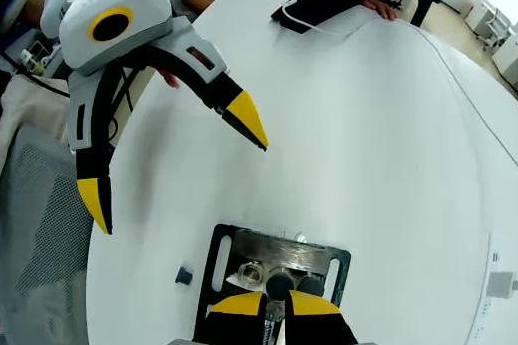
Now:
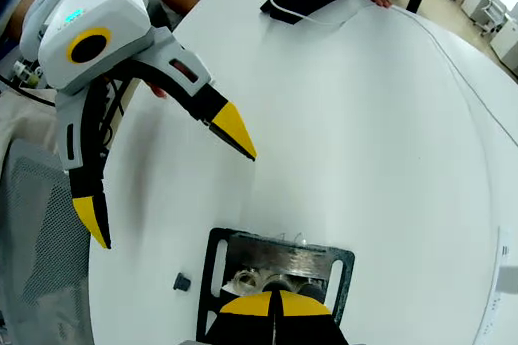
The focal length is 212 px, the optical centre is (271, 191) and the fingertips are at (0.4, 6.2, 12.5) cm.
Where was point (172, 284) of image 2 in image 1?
[173, 278]
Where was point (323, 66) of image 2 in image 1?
[329, 75]
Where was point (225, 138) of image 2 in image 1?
[238, 127]
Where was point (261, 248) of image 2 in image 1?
[264, 242]
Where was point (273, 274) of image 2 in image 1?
[275, 267]
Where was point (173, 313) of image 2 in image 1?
[172, 307]
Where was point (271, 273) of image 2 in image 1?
[273, 266]
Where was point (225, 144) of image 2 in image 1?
[237, 135]
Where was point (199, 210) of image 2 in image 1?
[204, 205]
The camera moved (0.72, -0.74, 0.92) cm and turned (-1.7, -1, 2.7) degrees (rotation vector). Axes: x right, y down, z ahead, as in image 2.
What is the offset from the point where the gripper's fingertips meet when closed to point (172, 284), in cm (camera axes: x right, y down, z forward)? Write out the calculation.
Match in image 1: (173, 278)
Lens distortion: too large to triangulate
Depth ≈ 18.6 cm
Right of the camera ≈ -10.2 cm
Down from the camera ≈ 9.6 cm
From the fingertips = (right, down, depth) − fingertips = (-10.2, 9.6, 18.6) − (0.4, 6.2, 12.5) = (-10.6, 3.4, 6.1) cm
Would closing now pinch that exact spot? no
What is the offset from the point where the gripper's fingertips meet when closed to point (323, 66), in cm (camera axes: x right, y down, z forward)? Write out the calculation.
Match in image 1: (329, 75)
Lens distortion: too large to triangulate
Depth ≈ 22.8 cm
Right of the camera ≈ 6.6 cm
Down from the camera ≈ -15.7 cm
From the fingertips = (right, down, depth) − fingertips = (6.6, -15.7, 22.8) − (0.4, 6.2, 12.5) = (6.2, -21.9, 10.3) cm
Would closing now pinch that exact spot? no
